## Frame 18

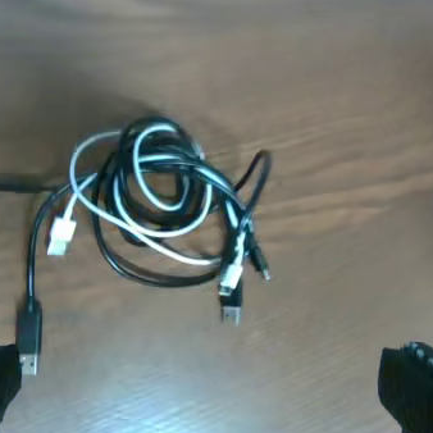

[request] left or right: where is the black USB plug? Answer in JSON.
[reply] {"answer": "left"}
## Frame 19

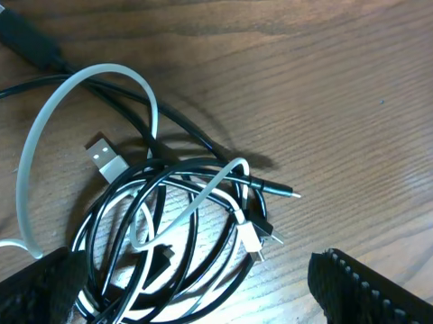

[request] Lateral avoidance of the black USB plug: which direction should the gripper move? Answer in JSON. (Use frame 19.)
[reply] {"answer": "right"}
